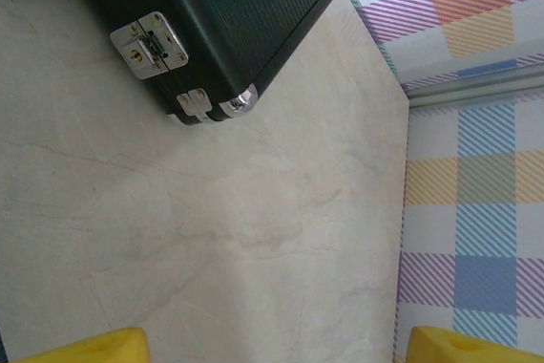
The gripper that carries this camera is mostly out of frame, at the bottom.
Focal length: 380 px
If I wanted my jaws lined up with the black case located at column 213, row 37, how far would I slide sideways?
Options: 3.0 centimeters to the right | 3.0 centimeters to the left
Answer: 3.0 centimeters to the left
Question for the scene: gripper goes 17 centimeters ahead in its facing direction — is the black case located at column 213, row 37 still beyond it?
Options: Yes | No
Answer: No
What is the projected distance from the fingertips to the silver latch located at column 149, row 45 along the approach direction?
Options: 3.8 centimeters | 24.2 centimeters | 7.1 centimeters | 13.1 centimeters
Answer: 13.1 centimeters
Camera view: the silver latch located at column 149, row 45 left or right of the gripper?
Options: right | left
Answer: left
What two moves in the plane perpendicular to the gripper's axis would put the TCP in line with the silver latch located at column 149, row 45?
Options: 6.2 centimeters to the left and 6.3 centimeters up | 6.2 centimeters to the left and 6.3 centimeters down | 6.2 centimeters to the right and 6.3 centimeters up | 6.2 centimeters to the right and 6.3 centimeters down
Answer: 6.2 centimeters to the left and 6.3 centimeters up
